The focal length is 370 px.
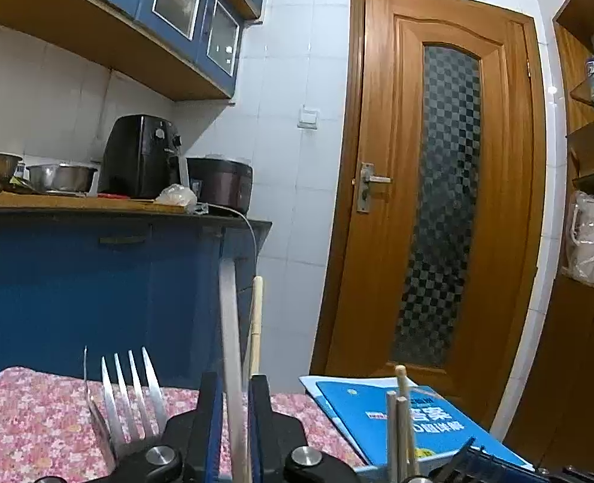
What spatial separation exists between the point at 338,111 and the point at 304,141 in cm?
19.3

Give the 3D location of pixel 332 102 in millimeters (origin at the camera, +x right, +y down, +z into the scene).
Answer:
(159, -581, 1462)

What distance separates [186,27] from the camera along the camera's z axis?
3.538ft

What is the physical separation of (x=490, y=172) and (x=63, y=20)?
1513mm

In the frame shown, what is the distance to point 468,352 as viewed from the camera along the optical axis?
51.96 inches

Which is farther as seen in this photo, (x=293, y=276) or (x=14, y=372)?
(x=293, y=276)

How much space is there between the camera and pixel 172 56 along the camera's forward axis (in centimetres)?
107.2

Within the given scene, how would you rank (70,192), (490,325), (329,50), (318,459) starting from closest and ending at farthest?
(318,459) → (70,192) → (490,325) → (329,50)

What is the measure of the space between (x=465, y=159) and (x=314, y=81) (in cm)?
68.8

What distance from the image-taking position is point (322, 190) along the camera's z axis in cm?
148.1

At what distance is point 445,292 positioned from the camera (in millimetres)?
1335

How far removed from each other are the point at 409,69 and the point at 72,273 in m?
1.347

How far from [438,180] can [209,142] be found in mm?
967

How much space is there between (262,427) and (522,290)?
59.66 inches

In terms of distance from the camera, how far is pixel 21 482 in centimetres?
17.2

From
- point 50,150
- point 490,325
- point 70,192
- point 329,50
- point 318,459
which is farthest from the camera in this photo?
point 329,50

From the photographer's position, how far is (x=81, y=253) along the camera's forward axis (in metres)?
0.556

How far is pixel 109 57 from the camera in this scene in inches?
40.77

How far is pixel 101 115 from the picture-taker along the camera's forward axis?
1.150 metres

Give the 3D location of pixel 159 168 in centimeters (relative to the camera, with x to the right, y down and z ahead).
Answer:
(-40.2, -22.9, 103.7)

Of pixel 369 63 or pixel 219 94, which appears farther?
pixel 219 94

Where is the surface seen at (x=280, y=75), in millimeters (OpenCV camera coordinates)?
(-50, -730, 1502)

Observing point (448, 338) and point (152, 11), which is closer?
point (152, 11)
